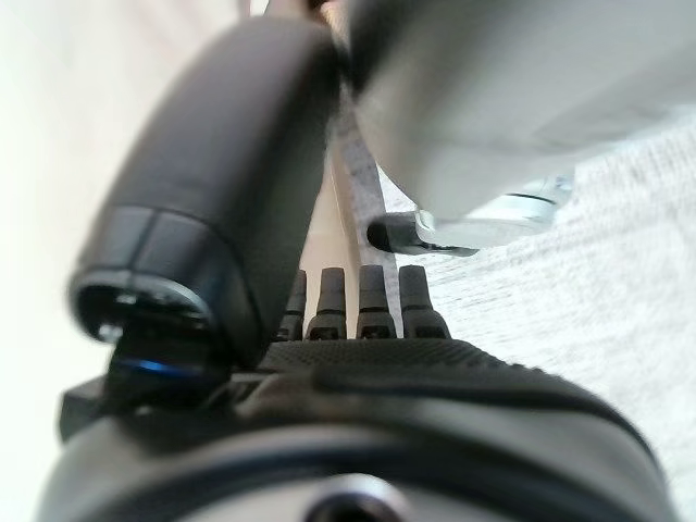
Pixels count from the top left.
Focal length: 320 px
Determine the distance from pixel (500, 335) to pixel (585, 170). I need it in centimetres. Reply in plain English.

The actual distance between pixel (500, 335) and pixel (585, 170) is close to 28.5cm.

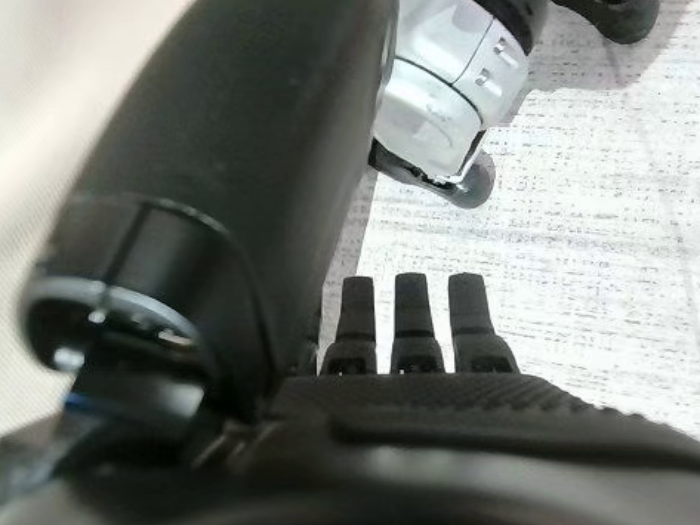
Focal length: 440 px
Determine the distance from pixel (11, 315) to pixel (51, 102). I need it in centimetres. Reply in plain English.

The actual distance between pixel (11, 315) and pixel (51, 102) is close to 14.6cm.

